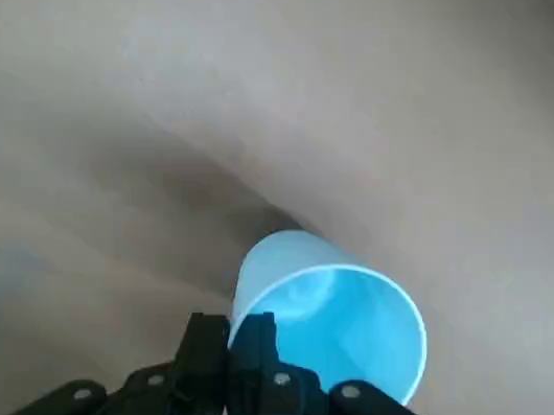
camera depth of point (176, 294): 22.9 cm
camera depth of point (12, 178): 20.4 cm
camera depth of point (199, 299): 23.2 cm
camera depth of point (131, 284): 22.4 cm
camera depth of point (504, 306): 26.3 cm
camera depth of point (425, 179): 23.8 cm
